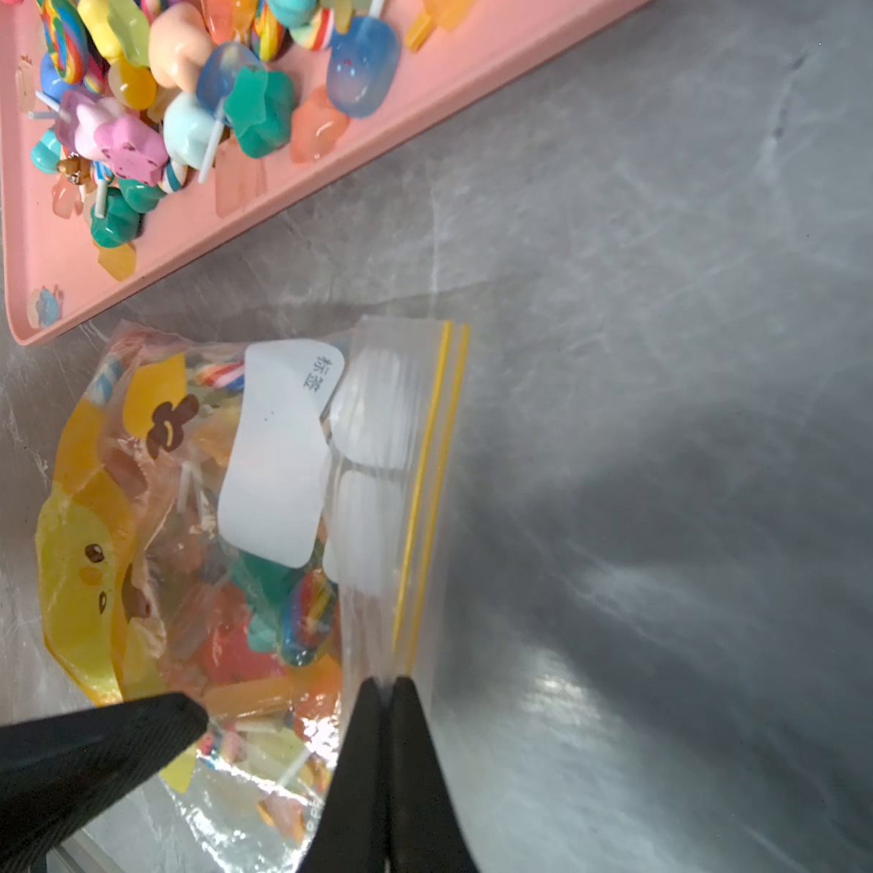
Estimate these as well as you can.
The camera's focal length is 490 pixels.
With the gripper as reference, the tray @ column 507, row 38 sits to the right.
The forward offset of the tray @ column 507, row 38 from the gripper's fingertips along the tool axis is 7.6 centimeters.
